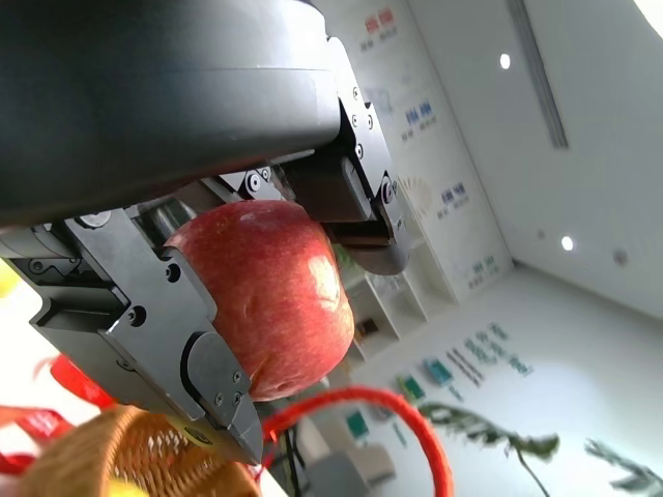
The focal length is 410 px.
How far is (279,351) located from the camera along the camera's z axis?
0.131 m

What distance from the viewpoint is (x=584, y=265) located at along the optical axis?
3259 mm

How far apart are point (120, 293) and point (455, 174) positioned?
402.9 centimetres

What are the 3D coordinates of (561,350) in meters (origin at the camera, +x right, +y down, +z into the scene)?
(1.706, 0.775, 3.093)

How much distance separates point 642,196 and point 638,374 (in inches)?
46.04

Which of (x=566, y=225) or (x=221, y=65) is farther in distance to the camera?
(x=566, y=225)

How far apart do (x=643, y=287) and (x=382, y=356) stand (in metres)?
2.245

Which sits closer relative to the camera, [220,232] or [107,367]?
[107,367]

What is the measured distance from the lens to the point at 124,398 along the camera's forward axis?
0.105 meters

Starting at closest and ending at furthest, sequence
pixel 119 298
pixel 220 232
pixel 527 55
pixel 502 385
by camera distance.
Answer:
pixel 119 298 → pixel 220 232 → pixel 527 55 → pixel 502 385

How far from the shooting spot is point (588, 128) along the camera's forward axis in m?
2.506

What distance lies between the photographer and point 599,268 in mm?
3126

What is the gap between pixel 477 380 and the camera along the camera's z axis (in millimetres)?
3270

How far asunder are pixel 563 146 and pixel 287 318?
3.150 m

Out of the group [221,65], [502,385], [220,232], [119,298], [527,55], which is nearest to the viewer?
[221,65]

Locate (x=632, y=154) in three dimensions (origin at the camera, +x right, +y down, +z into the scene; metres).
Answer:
(1.700, -0.541, 2.341)

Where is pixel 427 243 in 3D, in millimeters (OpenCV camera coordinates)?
(873, -46, 3985)

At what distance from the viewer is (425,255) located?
163.40 inches

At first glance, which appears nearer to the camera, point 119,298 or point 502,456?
point 119,298

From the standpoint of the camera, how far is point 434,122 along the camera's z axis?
372.9cm

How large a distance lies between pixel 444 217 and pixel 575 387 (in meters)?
1.807

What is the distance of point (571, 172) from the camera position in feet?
9.288

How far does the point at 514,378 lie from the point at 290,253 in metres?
3.423
